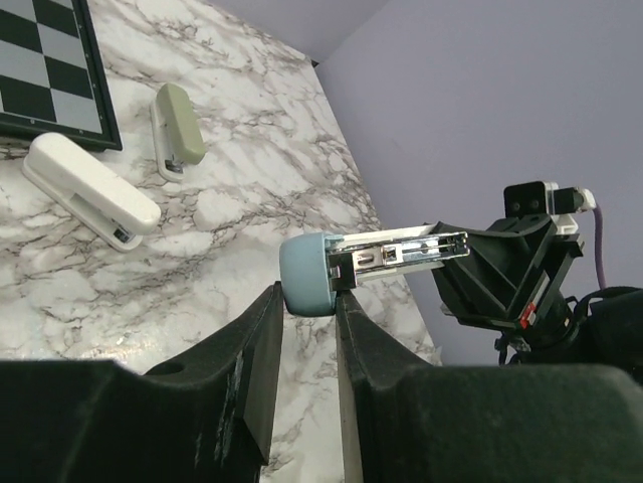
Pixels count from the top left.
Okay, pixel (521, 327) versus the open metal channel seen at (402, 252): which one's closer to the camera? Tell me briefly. Should be the open metal channel seen at (402, 252).
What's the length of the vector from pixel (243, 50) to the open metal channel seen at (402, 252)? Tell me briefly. Best guess: 556 mm.
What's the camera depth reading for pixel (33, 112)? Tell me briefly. Looks like 312 mm.
